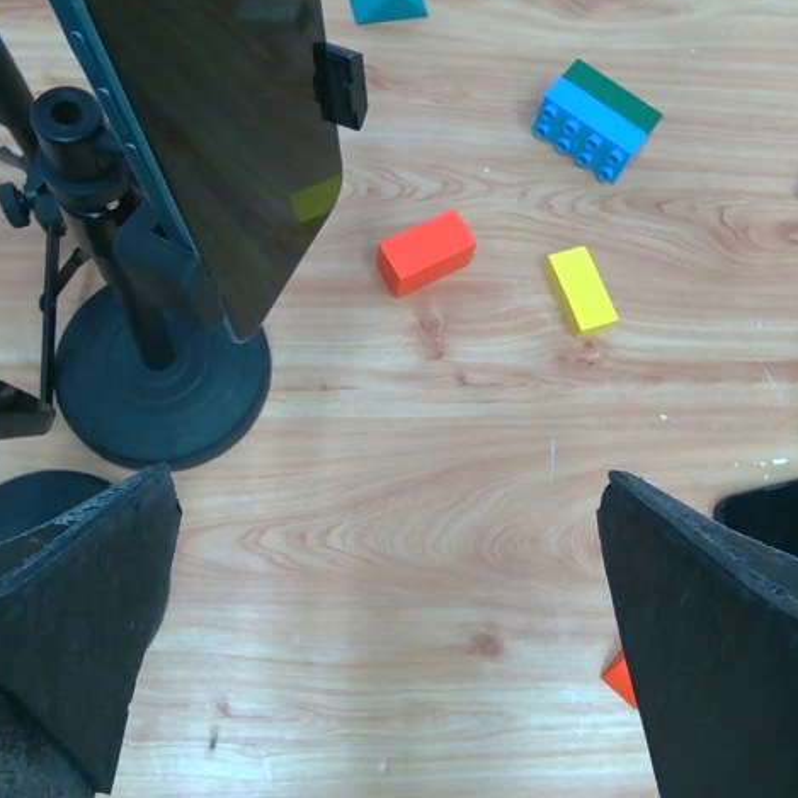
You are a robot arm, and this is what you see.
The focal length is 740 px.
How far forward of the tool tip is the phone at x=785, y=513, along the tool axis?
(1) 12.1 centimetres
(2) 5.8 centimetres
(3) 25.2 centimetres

1

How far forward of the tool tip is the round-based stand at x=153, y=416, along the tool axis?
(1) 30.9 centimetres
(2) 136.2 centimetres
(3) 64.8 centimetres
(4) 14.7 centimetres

4

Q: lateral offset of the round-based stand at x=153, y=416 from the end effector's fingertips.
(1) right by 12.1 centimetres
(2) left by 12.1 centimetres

2

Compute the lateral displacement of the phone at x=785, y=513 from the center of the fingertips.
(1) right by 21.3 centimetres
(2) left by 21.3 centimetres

1

